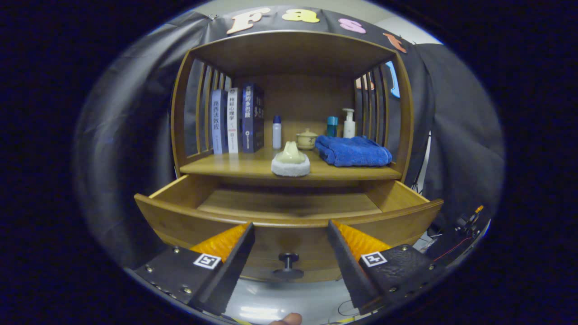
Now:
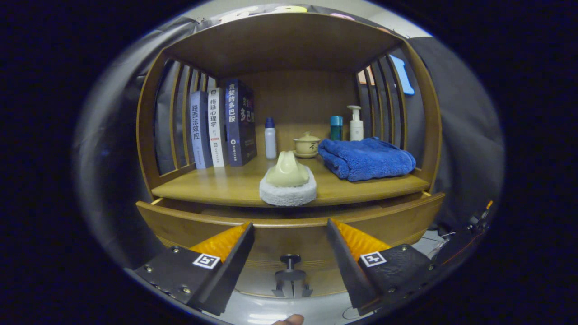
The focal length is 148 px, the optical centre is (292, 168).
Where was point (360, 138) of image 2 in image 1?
[351, 136]
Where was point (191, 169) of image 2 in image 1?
[210, 154]
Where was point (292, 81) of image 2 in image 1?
[298, 85]
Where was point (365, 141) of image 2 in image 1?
[354, 138]
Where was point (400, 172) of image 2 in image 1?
[376, 163]
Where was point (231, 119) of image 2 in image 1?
[247, 115]
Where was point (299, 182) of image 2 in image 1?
[298, 161]
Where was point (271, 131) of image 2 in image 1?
[278, 126]
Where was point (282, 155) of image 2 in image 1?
[287, 143]
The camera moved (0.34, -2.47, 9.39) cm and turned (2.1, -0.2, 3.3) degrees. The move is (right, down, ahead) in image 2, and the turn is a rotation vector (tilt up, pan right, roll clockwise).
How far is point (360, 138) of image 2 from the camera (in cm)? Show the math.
Same point in image 1: (351, 136)
Lens distortion: too large to triangulate
Depth ≈ 41.1 cm
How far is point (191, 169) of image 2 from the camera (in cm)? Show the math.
Same point in image 1: (210, 154)
Lens distortion: too large to triangulate
Depth ≈ 32.6 cm
